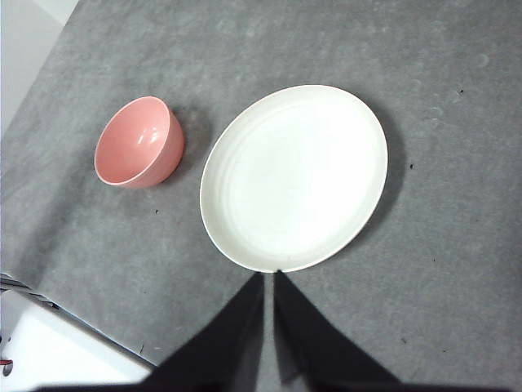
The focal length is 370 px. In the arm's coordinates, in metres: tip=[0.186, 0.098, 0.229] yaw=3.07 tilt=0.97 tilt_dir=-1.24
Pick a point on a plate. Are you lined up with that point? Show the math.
Plate: pixel (294, 177)
Going straight down, the gripper lands at: (401, 345)
Gap right in the picture ~ -0.076 m
Gap up in the picture ~ 0.161 m
Picture right, in the arm's axes = (cos(yaw), sin(yaw)) = (cos(3.07), sin(3.07)) = (-0.997, 0.072)
Picture up, in the arm's axes = (-sin(yaw), cos(yaw)) = (-0.072, -0.997)
Move = gap right * picture right + gap up * picture up = -0.076 * (-0.997, 0.072) + 0.161 * (-0.072, -0.997) = (0.064, -0.166) m
New position = tip + move = (0.186, 0.098) + (0.064, -0.166) = (0.250, -0.068) m
Length of the move = sqrt(0.064**2 + (-0.166)**2) = 0.178 m
Lined up (within 0.02 m)? 0.178 >= 0.02, so no
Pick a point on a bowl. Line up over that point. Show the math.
Bowl: pixel (140, 144)
Going straight down, the gripper lands at: (401, 345)
Gap right in the picture ~ -0.292 m
Gap up in the picture ~ 0.262 m
Picture right, in the arm's axes = (cos(yaw), sin(yaw)) = (cos(3.07), sin(3.07)) = (-0.997, 0.072)
Picture up, in the arm's axes = (-sin(yaw), cos(yaw)) = (-0.072, -0.997)
Move = gap right * picture right + gap up * picture up = -0.292 * (-0.997, 0.072) + 0.262 * (-0.072, -0.997) = (0.272, -0.282) m
New position = tip + move = (0.186, 0.098) + (0.272, -0.282) = (0.458, -0.184) m
Length of the move = sqrt(0.272**2 + (-0.282)**2) = 0.392 m
Lined up to begin with (within 0.02 m)? 0.392 >= 0.02, so no
